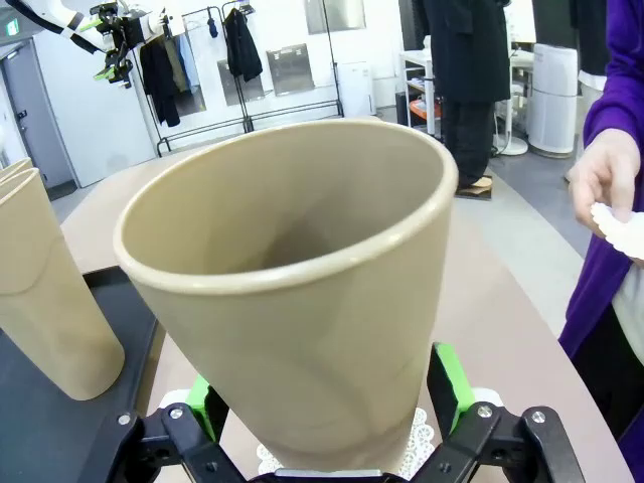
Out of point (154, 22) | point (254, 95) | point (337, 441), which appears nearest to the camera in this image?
point (337, 441)

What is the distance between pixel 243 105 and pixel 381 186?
379.7 cm

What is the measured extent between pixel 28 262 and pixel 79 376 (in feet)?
0.308

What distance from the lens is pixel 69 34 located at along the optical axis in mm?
538

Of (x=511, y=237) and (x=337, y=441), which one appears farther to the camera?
(x=511, y=237)

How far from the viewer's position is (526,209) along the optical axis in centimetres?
186.7

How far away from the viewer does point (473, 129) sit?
1.792 m

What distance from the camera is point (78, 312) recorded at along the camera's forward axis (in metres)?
0.199

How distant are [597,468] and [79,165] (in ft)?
15.080

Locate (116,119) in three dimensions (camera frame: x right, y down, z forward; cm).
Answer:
(-227.6, -140.7, 328.7)

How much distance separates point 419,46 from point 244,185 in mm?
4017

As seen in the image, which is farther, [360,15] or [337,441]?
[360,15]

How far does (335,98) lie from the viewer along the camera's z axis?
3629mm

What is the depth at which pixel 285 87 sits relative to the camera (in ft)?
11.387

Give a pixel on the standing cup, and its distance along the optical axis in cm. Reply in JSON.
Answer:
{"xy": [292, 292], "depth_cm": 5.3}

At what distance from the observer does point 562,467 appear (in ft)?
0.205

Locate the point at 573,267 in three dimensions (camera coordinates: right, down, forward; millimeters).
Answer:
(1137, 77, 1438)

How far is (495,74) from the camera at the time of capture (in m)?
1.529
